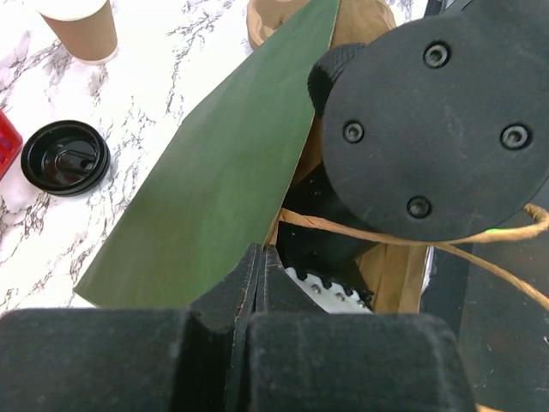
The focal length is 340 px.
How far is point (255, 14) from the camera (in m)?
0.450
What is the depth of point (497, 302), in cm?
45.3
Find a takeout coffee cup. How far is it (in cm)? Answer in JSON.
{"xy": [82, 25], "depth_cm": 38.0}
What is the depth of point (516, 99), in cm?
7.8
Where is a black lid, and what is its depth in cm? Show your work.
Position in the image: (65, 158)
Edge pixels: (32, 183), (98, 134)
Size in the image = sqrt((98 - 32)^2 + (183 - 134)^2) = 82 px
True size: about 8.9 cm
Distance from the camera = focal length * true size / size in the image = 340 * 8.9 / 82 = 36.9 cm
